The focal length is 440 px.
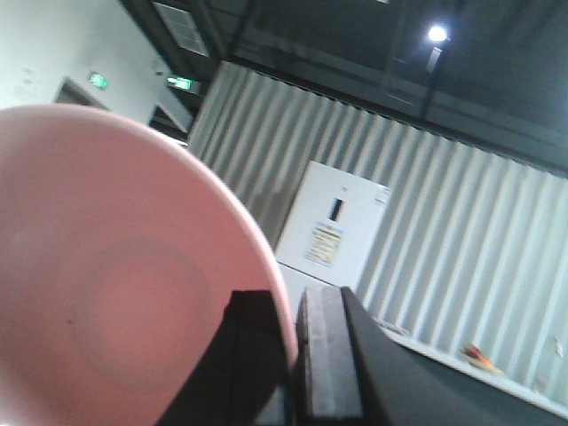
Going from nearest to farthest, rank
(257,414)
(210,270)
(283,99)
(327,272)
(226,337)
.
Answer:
(257,414)
(226,337)
(210,270)
(327,272)
(283,99)

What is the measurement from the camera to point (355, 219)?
9.327ft

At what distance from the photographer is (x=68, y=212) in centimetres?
15.0

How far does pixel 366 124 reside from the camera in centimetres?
369.6

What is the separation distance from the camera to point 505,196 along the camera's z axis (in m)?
3.379

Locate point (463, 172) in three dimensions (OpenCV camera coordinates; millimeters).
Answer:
(1439, -239, 3474)

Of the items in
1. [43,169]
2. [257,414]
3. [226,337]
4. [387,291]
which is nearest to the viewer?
[257,414]

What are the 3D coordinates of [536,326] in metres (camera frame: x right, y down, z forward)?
(1.823, 0.883, 3.156)

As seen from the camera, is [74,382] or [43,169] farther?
[74,382]

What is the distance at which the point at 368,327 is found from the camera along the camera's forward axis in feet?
0.294

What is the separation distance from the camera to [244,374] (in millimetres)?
81

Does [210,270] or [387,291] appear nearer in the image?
[210,270]

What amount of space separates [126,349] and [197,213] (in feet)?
0.199

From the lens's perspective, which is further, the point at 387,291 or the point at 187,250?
the point at 387,291

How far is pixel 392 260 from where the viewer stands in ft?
11.326

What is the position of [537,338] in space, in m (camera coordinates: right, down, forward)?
(1.822, 0.968, 3.142)

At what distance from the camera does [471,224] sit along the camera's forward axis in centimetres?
338.1

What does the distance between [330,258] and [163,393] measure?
2.706 metres

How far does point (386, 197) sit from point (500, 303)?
1.270 m

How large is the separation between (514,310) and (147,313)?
11.753ft

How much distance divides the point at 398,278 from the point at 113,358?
344.0 cm

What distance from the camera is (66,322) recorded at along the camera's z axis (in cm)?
15.9

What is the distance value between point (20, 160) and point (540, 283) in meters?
3.697
